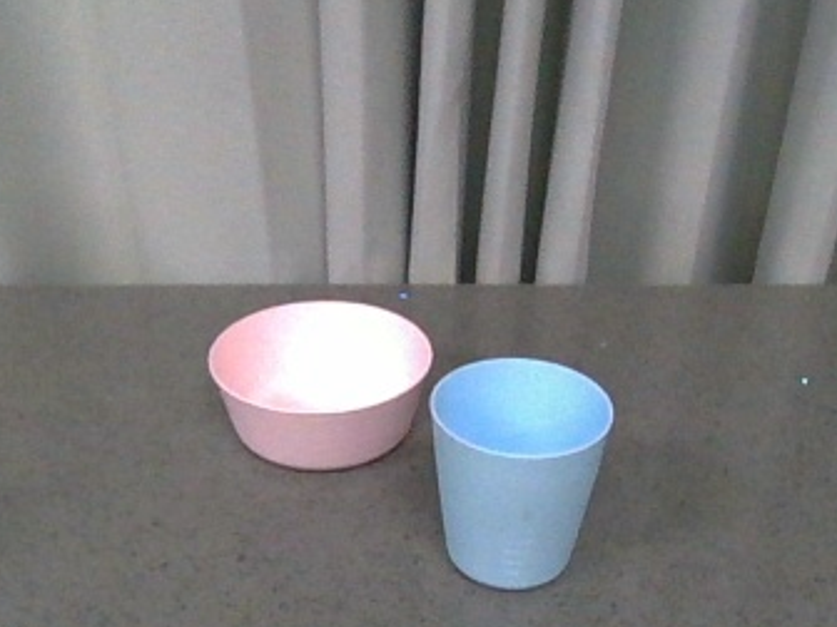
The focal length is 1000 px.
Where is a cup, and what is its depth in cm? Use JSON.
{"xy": [521, 424], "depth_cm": 46.0}
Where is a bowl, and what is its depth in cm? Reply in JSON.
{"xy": [317, 379], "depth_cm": 59.2}
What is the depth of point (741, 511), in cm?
49.4
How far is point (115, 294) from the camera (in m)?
0.716
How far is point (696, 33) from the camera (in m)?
0.624
